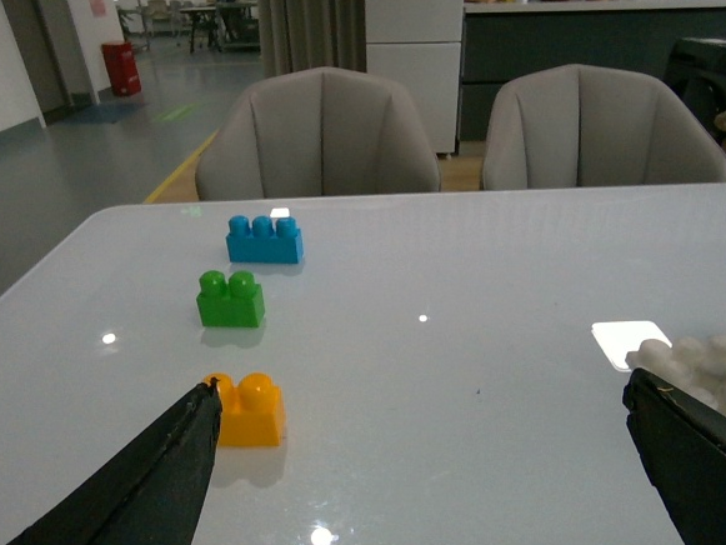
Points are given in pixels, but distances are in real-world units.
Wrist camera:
<question>How far from the point at (324, 146) is the point at (437, 478)? Answer in a sentence.</question>
<answer>Measured in 3D, the distance from the point at (437, 478) to the point at (324, 146) is 79cm.</answer>
<question>Between the point at (379, 446) and the point at (365, 478), what's the distance? Answer in a sentence.</question>
<answer>distance from the point at (379, 446) to the point at (365, 478) is roughly 3cm</answer>
<question>Which lies at the greater depth: the point at (285, 395) or the point at (365, 478)? Answer in a sentence.</question>
<answer>Of the pair the point at (285, 395) and the point at (365, 478), the one farther out is the point at (285, 395).</answer>
